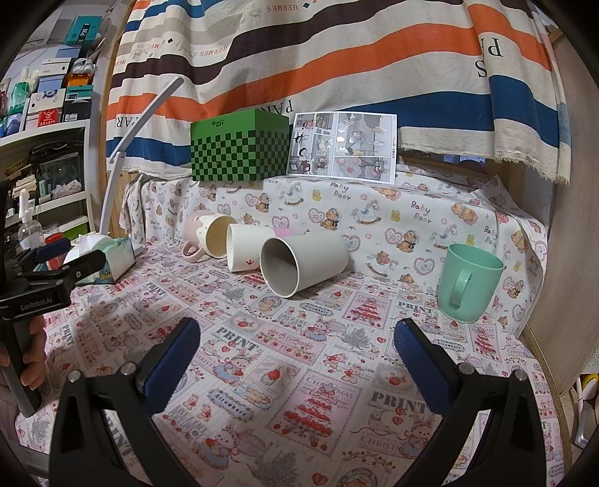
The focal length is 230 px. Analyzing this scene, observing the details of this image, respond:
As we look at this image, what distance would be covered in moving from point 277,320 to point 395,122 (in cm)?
43.1

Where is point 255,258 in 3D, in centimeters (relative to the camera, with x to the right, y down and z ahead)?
(-6.5, 0.9, 35.2)

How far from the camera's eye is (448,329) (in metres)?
0.24

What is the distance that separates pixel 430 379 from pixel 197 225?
41.9 centimetres

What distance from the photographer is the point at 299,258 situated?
0.28 metres

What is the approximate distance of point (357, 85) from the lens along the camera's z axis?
0.38 m

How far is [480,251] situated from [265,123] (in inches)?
16.59

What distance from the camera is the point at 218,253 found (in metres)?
0.41

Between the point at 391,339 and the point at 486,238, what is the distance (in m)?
0.23

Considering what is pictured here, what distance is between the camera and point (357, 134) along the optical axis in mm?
416

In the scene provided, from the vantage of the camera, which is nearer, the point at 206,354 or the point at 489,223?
the point at 206,354

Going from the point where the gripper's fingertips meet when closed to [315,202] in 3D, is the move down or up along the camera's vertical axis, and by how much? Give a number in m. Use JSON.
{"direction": "up", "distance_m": 0.120}

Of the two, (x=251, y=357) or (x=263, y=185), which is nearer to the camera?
(x=251, y=357)

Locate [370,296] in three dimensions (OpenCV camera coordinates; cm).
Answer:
(10.4, 6.4, 31.7)

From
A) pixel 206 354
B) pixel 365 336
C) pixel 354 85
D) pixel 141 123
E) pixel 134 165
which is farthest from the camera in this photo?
pixel 134 165

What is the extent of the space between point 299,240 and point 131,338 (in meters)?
0.25

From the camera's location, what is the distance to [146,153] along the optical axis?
1.629ft

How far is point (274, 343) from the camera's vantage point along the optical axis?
227 millimetres

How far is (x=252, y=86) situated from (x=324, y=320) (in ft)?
1.62

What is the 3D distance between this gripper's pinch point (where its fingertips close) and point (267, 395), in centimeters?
9.4

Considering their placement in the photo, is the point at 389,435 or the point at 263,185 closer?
the point at 389,435

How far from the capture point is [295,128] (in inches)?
18.18

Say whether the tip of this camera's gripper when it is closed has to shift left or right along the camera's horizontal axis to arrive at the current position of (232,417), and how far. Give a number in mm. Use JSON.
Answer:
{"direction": "left", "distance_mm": 52}

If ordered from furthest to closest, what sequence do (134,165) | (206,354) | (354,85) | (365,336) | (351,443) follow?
(134,165), (354,85), (365,336), (206,354), (351,443)

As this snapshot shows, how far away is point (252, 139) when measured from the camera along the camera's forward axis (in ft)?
1.17

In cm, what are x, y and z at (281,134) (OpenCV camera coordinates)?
(-3.4, -24.2, 42.7)

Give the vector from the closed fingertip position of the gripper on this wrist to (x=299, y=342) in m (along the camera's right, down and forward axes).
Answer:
(0.000, 0.059, 0.100)
